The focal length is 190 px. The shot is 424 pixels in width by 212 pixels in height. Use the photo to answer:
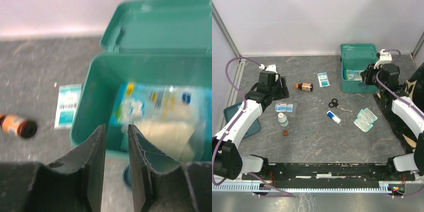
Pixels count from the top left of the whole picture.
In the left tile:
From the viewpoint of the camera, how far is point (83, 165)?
7.3cm

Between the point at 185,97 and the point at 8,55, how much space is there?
528 mm

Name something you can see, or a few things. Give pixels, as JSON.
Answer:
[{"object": "clear packet", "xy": [164, 114]}]

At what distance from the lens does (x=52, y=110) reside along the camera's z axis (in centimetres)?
45.8

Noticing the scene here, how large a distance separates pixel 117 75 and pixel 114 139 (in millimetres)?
120

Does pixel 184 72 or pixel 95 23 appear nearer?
pixel 184 72

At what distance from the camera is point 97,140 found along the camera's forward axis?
0.351 feet

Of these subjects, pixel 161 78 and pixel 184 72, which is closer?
pixel 184 72

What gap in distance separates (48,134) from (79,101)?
18.6cm

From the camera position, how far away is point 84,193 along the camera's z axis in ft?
0.204

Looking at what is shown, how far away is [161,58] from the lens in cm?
28.3

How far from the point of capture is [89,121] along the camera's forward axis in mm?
315

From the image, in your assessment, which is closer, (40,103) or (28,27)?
(40,103)

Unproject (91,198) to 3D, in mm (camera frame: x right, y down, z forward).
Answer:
(-6, 36, 75)

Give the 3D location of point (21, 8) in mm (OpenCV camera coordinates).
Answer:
(-223, -260, 521)

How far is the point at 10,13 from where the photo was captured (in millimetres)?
549

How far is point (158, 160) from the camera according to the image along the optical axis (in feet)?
0.255

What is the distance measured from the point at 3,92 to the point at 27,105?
0.336ft
